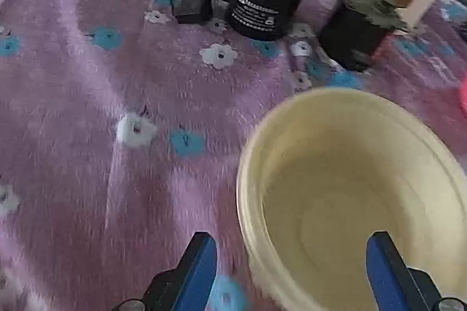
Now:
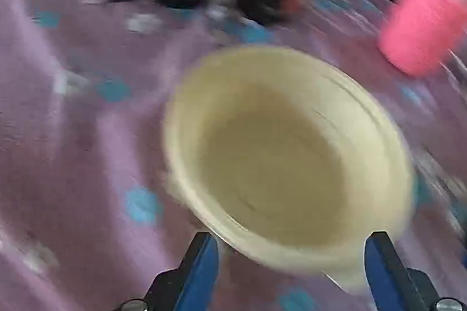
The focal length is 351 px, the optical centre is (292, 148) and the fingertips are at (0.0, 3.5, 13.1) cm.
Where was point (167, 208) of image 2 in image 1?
[252, 301]
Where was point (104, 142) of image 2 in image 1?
[175, 208]
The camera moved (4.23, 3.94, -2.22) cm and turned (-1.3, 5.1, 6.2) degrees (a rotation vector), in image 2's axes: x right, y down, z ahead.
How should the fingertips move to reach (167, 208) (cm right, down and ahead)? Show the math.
Match in image 1: (252, 301)
Lens distortion: noticeable, but triangulation still works here
Without the rotation = (252, 301) rotated by (1.3, -5.1, -6.2) degrees = (237, 299)
Shift in y = 299 − 208 = 91 px
Pixels from centre = 299 − 148 = 151 px
Depth = (focal length × move down − pixels from centre × move ahead) ÷ shift = (351 × 3.94 − 151 × (-2.22)) ÷ 91 = (1382.94 − (-335.22)) ÷ 91 = 1718.16 ÷ 91 = 18.9 cm
Right of the camera ≈ -7.1 cm
Down from the camera ≈ 3.5 cm
From the fingertips = (right, down, depth) − fingertips = (-7.1, 3.5, 18.9) − (0.0, 3.5, 13.1) = (-7.1, 0.0, 5.8) cm
Would the fingertips close on that exact spot? no
